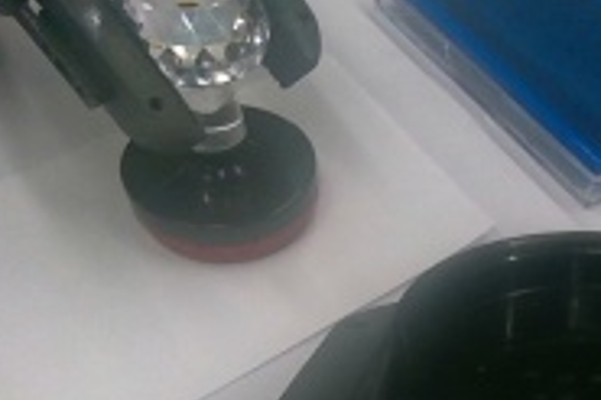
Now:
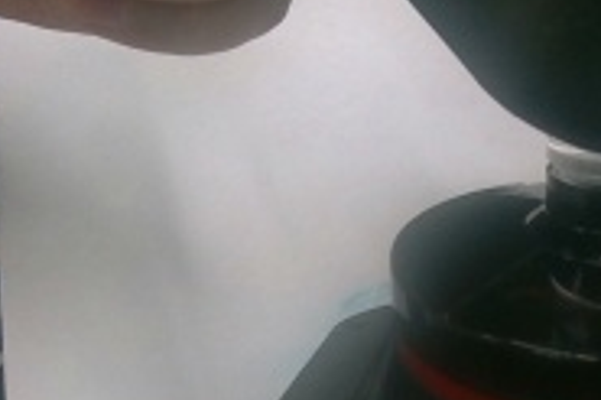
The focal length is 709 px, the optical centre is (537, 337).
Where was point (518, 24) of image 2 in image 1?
moved
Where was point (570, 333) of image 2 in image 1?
moved
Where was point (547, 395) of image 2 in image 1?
moved
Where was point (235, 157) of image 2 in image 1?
out of view
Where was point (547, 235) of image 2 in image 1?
moved
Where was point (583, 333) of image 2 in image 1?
moved
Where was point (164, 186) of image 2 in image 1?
out of view
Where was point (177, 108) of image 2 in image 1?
out of view
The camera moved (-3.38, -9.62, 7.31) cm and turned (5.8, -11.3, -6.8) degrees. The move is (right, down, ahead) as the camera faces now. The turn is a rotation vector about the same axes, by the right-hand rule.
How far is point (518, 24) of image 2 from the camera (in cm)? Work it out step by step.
Same point in image 1: it moved, so can't triangulate
Depth by eye ≈ 5.4 cm
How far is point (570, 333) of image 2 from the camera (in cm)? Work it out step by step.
Same point in image 1: it moved, so can't triangulate
Depth by eye ≈ 7.1 cm
